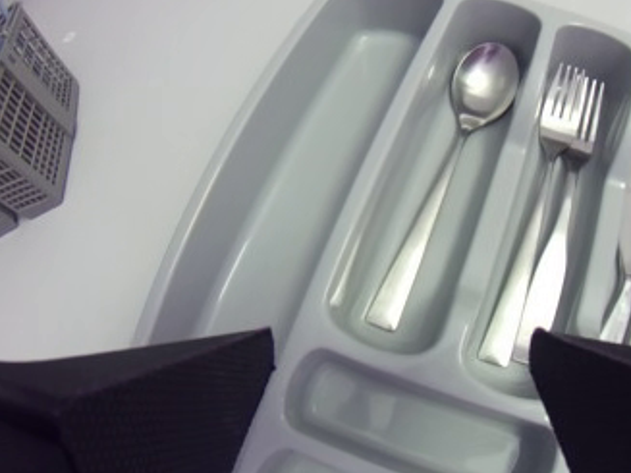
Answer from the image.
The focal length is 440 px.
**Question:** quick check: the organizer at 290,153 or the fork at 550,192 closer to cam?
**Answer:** fork

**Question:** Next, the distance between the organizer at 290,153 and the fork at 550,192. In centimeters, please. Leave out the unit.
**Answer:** 16.8

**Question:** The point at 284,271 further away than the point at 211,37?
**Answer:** No

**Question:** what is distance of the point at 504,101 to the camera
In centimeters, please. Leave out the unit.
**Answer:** 25.6

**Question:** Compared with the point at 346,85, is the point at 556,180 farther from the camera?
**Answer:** No

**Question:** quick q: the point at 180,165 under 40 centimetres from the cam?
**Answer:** Yes

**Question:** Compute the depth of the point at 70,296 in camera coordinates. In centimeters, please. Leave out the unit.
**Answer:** 29.4

